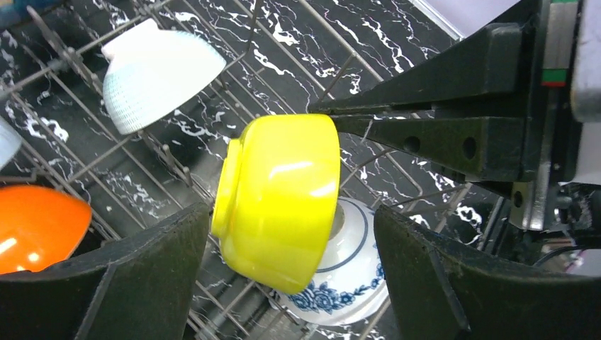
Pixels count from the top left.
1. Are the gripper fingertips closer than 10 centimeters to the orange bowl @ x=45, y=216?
No.
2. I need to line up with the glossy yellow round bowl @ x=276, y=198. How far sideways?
0.6 centimeters to the left.
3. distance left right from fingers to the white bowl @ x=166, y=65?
9.4 centimeters to the left.
